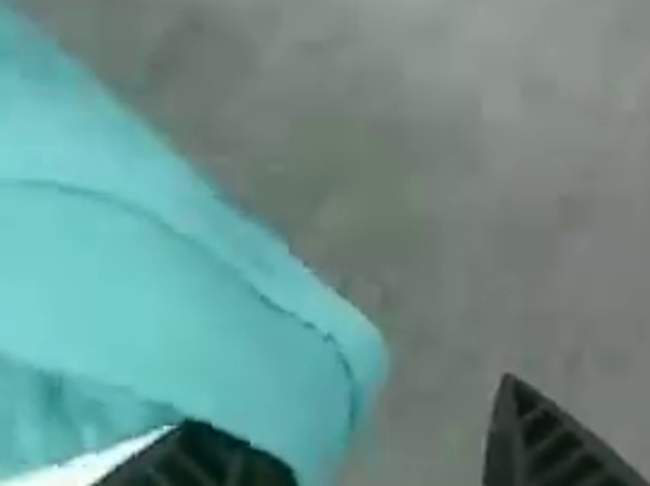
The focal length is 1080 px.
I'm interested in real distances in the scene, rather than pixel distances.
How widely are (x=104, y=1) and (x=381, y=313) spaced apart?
0.086 m

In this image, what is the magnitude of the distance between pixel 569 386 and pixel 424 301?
0.041m

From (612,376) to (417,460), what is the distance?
0.052 metres

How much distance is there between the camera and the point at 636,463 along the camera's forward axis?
25.3 centimetres

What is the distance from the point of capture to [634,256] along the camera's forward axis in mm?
252

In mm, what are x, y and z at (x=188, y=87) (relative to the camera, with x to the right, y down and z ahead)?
(-28, -32, 222)

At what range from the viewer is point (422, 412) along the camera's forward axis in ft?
0.778

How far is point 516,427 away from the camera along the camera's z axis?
0.119 m

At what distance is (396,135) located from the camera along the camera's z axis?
23.5cm

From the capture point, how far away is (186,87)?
222mm

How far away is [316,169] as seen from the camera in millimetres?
230

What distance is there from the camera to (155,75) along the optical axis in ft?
0.721

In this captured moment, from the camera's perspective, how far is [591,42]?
248mm

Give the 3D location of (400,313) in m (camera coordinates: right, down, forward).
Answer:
(0.017, 0.016, 0.236)

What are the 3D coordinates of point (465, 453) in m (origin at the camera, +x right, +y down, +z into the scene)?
(0.031, 0.047, 0.241)
